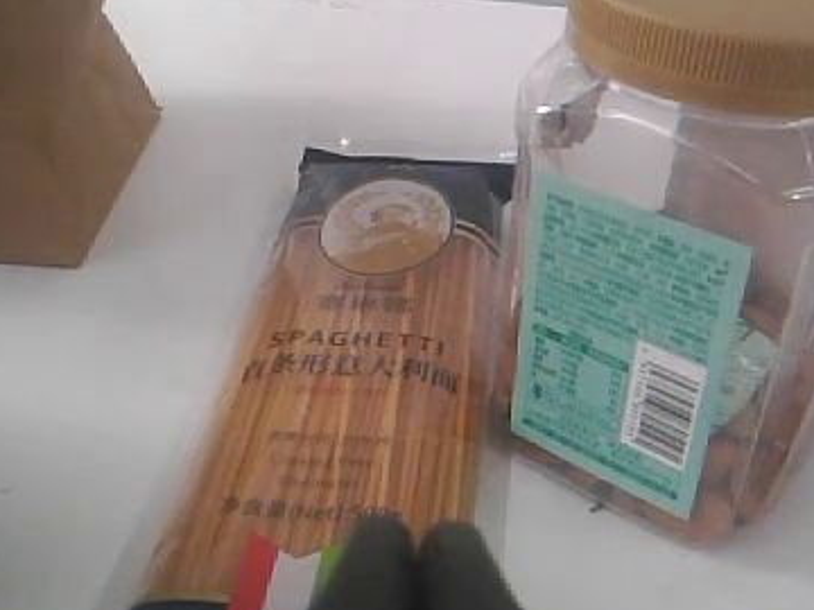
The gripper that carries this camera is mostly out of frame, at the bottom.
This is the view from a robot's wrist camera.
How far is the spaghetti packet near (347, 421) from where the fingertips are in m?
Answer: 0.226m
From the wrist cam's point of view, where is the jar near (724, 116) relative to the gripper's aim, horizontally and vertically in m?
Answer: 0.077m to the right; 0.020m up
right of the claw: the green label near (629, 288)? (Y/N)
Answer: Y
